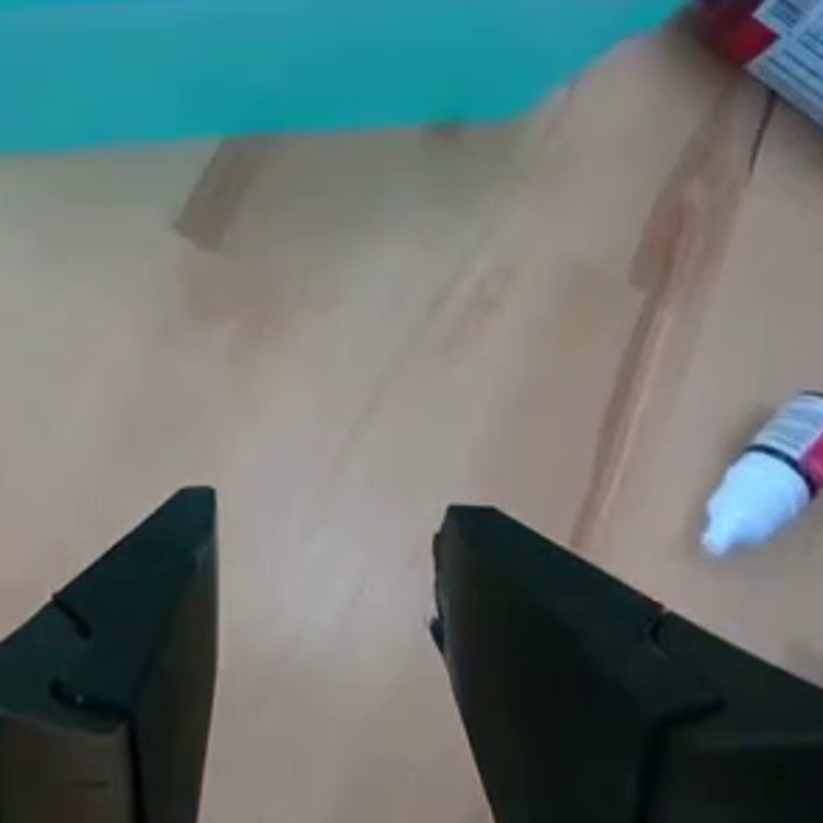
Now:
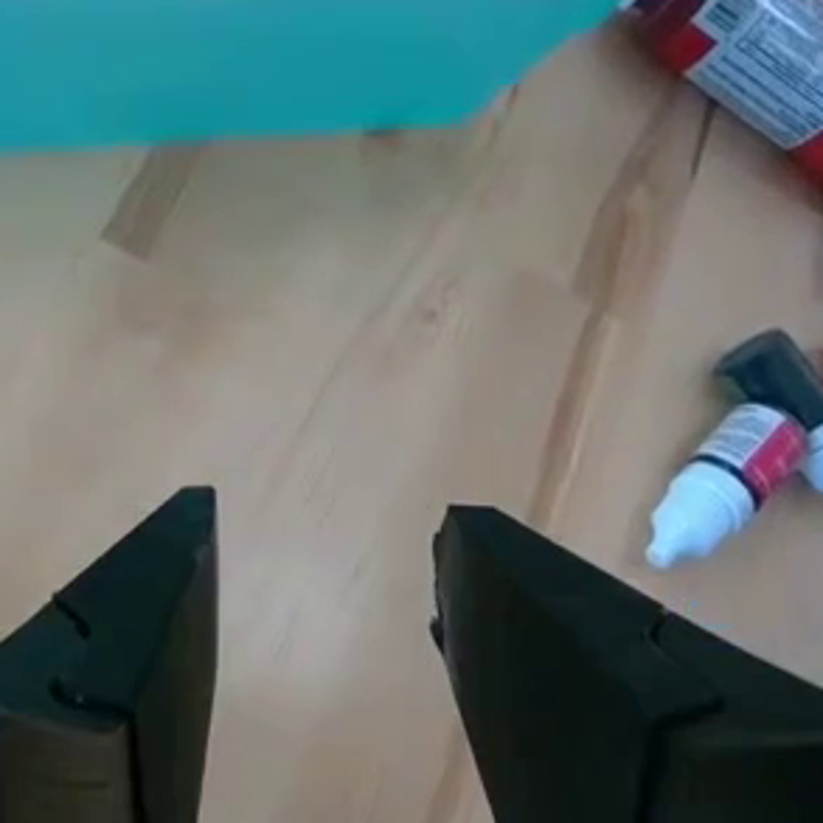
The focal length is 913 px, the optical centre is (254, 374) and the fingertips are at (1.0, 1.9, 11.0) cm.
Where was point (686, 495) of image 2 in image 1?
[741, 485]
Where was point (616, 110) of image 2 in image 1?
[675, 103]
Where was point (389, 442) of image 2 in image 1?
[446, 430]
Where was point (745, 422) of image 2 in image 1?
[801, 413]
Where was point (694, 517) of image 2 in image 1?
[749, 506]
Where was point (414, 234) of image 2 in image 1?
[473, 226]
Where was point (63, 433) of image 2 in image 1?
[135, 420]
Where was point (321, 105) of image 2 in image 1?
[384, 102]
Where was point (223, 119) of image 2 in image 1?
[288, 116]
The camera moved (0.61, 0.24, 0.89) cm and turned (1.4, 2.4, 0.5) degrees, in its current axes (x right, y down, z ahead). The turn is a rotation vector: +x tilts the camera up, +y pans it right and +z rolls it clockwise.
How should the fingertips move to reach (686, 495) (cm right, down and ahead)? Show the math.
Same point in image 1: (741, 485)
Lens distortion: small
With the camera's turn undone = (741, 485) rotated by (-1.4, -2.4, -0.5) degrees = (695, 501)
Parallax in x = 695 − 686 = 9 px, too small to triangulate
Depth by eye ≈ 20.9 cm
Right of the camera = (x − centre x) × depth ÷ focal length = (686 − 254) × 20.9 ÷ 913 = 9.9 cm
Down from the camera = (y − centre y) × depth ÷ focal length = (495 − 374) × 20.9 ÷ 913 = 2.8 cm
Offset = (right, down, depth) − fingertips = (9.9, 2.8, 20.9) − (1.0, 1.9, 11.0) = (8.9, 0.9, 9.9) cm
Between the fingers? no
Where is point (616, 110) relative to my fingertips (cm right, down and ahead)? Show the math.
Same point in image 1: (675, 103)
Lens distortion: small, but the shift is too small to rely on once the turn is undone
Depth by eye ≈ 25.3 cm
Right of the camera = (x − centre x) × depth ÷ focal length = (616 − 254) × 25.3 ÷ 913 = 10.0 cm
Down from the camera = (y − centre y) × depth ÷ focal length = (110 − 374) × 25.3 ÷ 913 = -7.3 cm
Offset = (right, down, depth) − fingertips = (10.0, -7.3, 25.3) − (1.0, 1.9, 11.0) = (9.0, -9.2, 14.3) cm
Between the fingers? no
